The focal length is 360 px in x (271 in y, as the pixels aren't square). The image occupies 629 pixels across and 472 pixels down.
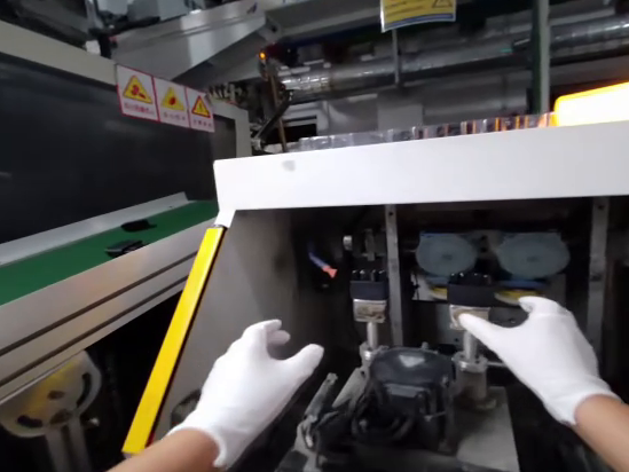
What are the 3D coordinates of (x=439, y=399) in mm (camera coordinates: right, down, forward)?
(128, 222, 374)

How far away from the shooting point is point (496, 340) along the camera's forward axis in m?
0.347

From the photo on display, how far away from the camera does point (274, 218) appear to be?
746mm

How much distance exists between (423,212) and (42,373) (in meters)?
0.795

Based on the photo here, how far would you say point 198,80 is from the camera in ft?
6.489

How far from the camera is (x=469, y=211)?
2.721 feet

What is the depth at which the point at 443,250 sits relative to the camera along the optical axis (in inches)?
22.41

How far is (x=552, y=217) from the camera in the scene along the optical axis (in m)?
0.683

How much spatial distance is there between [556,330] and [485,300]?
0.105m

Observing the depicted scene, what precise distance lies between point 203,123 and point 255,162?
3.336ft

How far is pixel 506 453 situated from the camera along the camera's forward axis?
381 mm

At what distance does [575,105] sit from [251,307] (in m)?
0.620

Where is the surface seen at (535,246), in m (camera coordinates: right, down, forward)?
(0.333, 0.020, 0.540)

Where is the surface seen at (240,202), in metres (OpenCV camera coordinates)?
(-0.114, -0.069, 0.570)

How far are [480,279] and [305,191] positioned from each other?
27.9 cm

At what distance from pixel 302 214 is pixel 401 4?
1205mm

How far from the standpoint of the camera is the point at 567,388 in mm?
285

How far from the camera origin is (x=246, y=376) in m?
0.288
